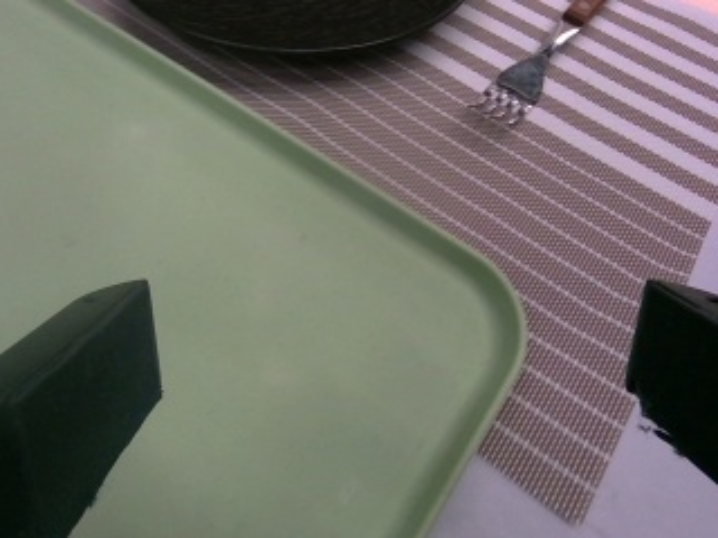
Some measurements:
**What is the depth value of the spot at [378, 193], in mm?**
197 mm

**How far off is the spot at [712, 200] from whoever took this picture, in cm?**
22.8 cm

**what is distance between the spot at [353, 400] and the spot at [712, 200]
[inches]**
7.5 in

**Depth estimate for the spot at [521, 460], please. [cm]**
16.8 cm

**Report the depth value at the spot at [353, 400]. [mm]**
170 mm

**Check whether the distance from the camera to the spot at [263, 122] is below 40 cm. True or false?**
True

